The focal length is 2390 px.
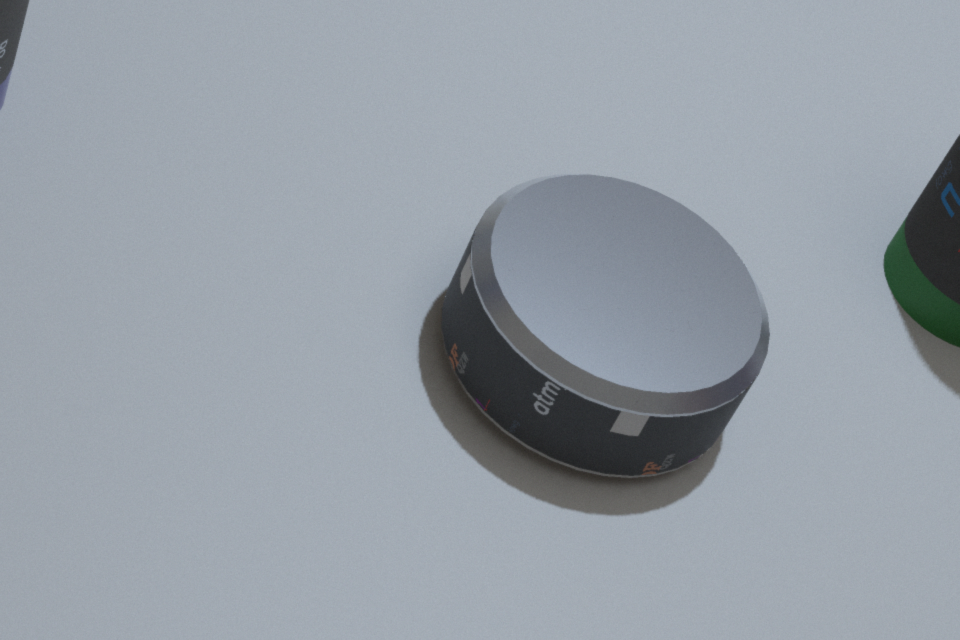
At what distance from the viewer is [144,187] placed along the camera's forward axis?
25.59 inches

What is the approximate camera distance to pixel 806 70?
0.78 m

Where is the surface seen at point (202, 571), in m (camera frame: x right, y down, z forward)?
(-0.067, 0.060, 0.572)

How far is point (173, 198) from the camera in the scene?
65.1 centimetres

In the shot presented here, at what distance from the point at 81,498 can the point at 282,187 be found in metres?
0.13

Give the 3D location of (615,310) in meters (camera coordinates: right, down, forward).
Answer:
(0.036, -0.002, 0.625)

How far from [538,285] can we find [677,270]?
44 millimetres

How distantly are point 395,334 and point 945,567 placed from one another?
0.535 ft

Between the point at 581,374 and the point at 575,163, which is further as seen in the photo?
the point at 575,163

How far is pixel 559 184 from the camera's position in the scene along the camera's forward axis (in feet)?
2.14

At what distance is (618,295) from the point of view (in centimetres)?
63.0

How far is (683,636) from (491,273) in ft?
0.35

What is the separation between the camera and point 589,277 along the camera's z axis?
63.1cm

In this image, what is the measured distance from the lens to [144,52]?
2.249ft

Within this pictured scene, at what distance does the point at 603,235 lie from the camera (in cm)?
64.3

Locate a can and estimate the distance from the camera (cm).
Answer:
(603, 325), 62.0 cm

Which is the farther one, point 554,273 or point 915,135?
point 915,135

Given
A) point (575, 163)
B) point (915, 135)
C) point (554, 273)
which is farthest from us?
point (915, 135)
